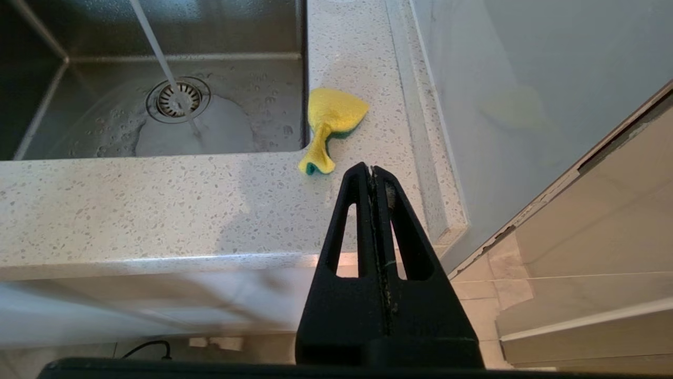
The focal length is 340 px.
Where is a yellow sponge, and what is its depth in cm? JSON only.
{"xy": [337, 109], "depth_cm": 29.7}
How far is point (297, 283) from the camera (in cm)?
32.7
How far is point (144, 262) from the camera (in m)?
0.247
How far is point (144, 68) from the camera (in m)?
0.653
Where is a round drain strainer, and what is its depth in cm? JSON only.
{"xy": [164, 109], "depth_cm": 61.0}
